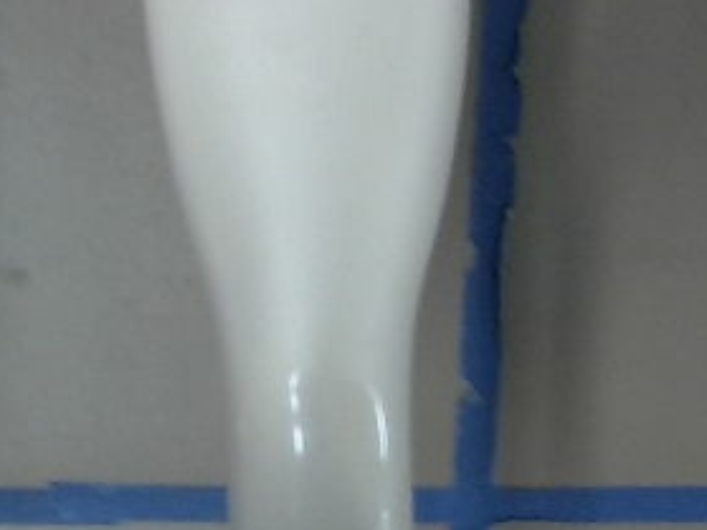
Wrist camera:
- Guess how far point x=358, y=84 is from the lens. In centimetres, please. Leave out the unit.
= 13.5
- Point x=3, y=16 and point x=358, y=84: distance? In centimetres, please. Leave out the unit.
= 13.7
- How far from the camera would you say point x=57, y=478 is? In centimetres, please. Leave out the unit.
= 27.7
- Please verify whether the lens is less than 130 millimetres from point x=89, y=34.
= No
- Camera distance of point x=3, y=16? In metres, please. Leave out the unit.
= 0.245
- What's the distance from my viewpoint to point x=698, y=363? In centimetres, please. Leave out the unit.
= 28.6
